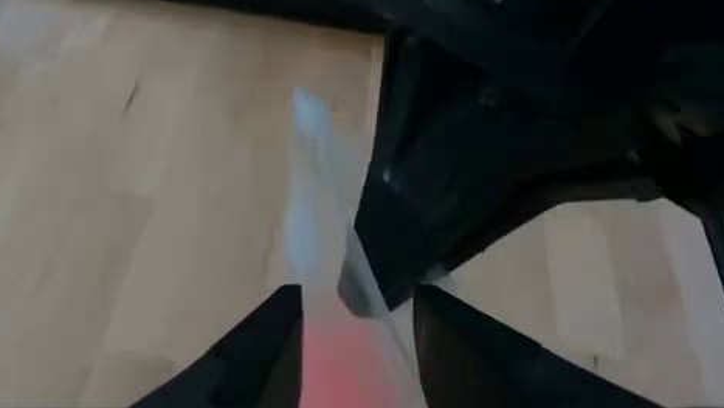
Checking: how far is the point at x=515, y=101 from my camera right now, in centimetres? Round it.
roughly 12 centimetres

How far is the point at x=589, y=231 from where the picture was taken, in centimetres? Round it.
roughly 36 centimetres

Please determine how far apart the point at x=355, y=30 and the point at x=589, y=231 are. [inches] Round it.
roughly 10 inches

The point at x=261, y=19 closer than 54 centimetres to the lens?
yes

